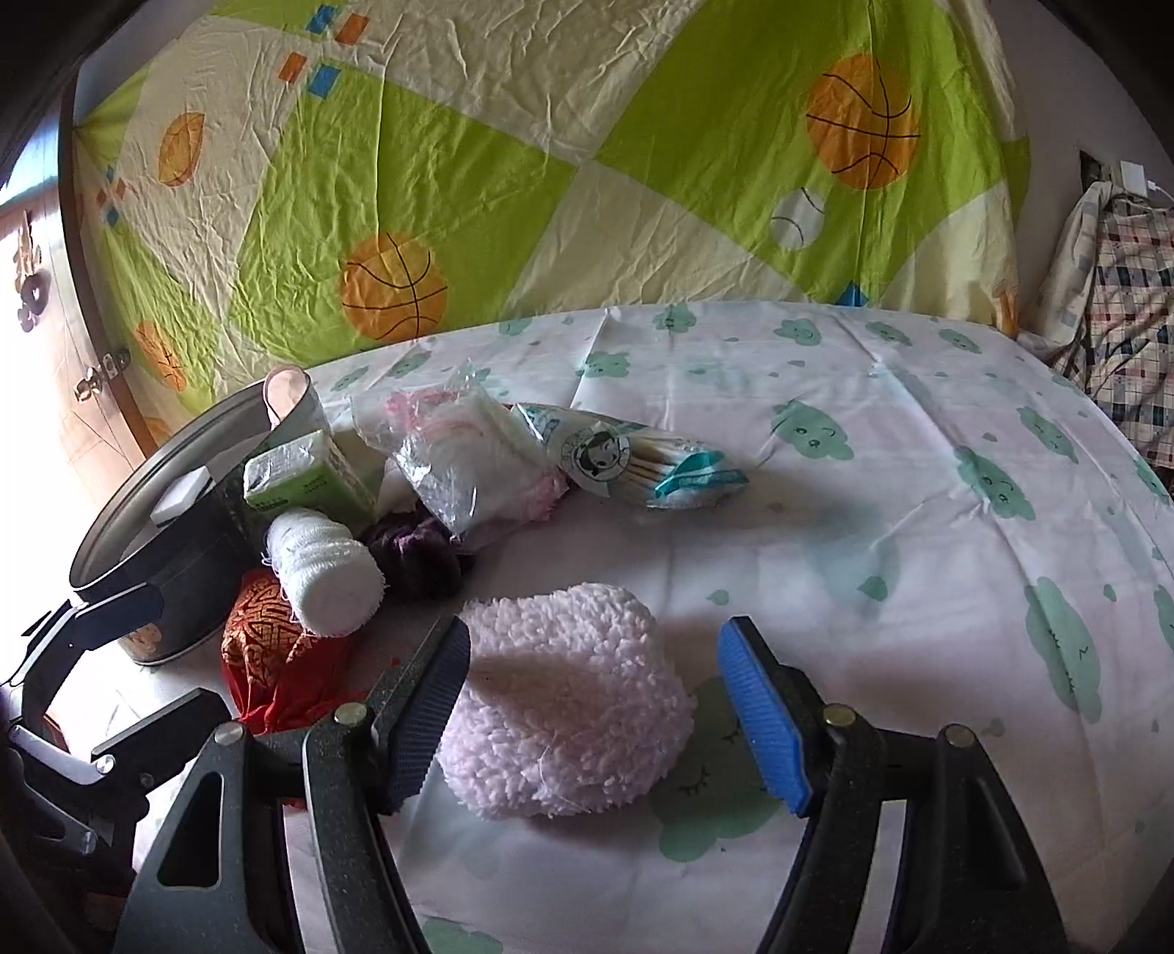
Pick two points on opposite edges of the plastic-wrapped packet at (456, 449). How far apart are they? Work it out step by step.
True size ≈ 5.0 cm
Opposite edges: (413, 488), (503, 408)
Size in pixels = √((503 - 413)² + (488 - 408)²) = 120 px
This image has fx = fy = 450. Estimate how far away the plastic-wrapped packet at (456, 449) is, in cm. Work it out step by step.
Depth = focal length × true size / size in pixels = 450 × 5.0 / 120 = 18.8 cm
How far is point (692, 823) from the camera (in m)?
0.102
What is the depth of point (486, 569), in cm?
19.1
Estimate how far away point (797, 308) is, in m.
0.396
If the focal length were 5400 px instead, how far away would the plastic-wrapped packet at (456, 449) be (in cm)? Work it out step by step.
Depth = focal length × true size / size in pixels = 5400 × 5.0 / 120 = 225.0 cm
